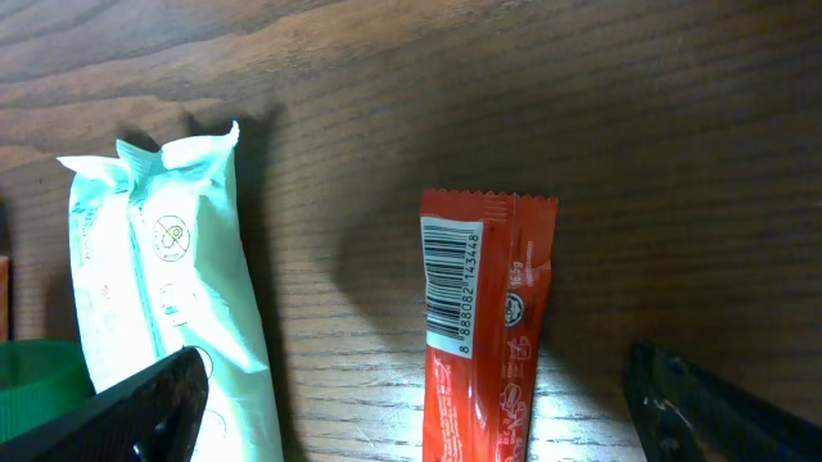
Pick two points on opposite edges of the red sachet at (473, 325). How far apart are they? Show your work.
Physical span ≈ 2.7 cm
Endpoints: (428, 325), (540, 325)
Span in the image = 540 - 428 = 112 px
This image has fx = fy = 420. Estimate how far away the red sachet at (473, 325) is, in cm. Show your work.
Distance from the camera = focal length · physical span / span in the image = 420 · 2.7 / 112 = 10.1 cm
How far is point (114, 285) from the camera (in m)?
0.13
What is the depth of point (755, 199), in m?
0.09
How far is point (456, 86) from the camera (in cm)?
11.1
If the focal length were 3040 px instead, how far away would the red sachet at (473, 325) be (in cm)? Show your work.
Distance from the camera = focal length · physical span / span in the image = 3040 · 2.7 / 112 = 73.3 cm
